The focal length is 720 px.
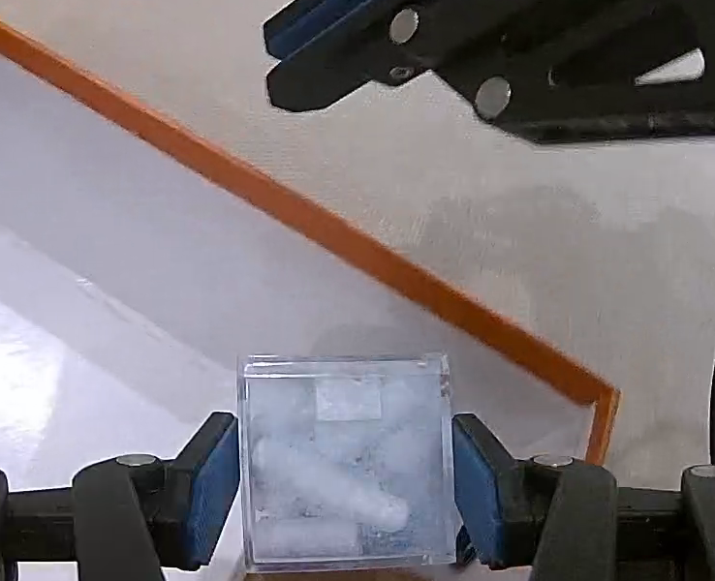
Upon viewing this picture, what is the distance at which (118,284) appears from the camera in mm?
258

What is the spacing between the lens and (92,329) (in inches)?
10.21

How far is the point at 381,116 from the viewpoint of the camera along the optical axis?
0.35 metres

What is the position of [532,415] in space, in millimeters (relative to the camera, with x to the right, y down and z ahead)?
(51, 37, 208)

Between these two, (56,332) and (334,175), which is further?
(334,175)

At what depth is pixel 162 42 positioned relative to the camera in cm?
34.6

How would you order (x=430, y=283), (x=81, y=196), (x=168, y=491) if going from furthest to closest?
1. (x=81, y=196)
2. (x=430, y=283)
3. (x=168, y=491)

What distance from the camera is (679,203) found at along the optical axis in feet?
1.19

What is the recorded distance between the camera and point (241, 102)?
335mm

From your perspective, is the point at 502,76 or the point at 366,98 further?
the point at 366,98

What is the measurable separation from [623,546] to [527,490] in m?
0.02

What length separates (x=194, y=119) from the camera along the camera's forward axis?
0.33m

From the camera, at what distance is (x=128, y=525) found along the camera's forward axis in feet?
0.27

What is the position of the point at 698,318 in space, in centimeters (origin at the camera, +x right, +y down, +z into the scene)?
(16.6, 1.5, 32.9)

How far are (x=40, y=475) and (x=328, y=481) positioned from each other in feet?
0.43

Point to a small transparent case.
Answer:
(343,465)

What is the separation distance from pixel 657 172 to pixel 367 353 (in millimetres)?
233

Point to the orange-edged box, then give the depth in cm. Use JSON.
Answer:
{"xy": [193, 152], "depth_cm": 18.9}

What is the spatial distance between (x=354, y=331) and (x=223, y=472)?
0.10m
